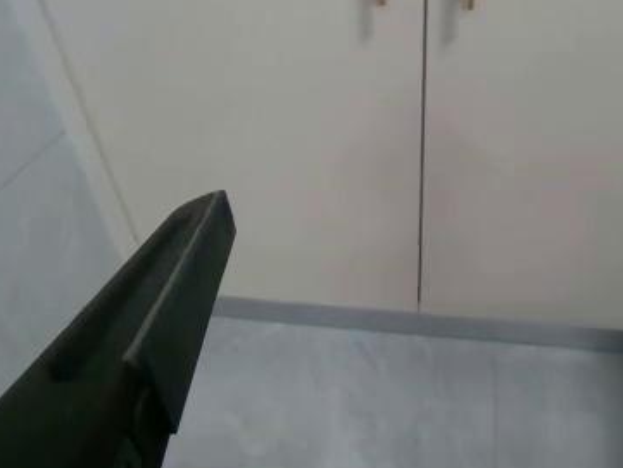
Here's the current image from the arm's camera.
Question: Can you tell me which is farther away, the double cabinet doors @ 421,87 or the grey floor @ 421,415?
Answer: grey floor

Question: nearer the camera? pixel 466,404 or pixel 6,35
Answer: pixel 6,35

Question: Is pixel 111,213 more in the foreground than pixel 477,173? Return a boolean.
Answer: False

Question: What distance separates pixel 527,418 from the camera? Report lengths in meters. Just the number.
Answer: 0.774

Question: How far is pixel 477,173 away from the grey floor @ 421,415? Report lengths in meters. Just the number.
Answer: 0.386

